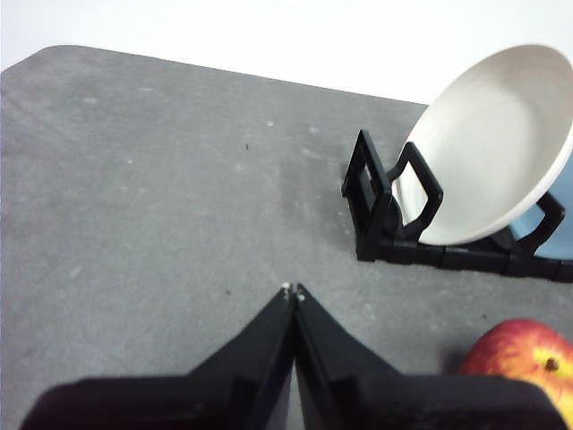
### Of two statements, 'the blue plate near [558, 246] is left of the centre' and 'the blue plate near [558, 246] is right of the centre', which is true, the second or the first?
the second

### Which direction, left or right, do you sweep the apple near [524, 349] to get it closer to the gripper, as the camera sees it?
left

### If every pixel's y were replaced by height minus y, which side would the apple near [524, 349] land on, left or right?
right

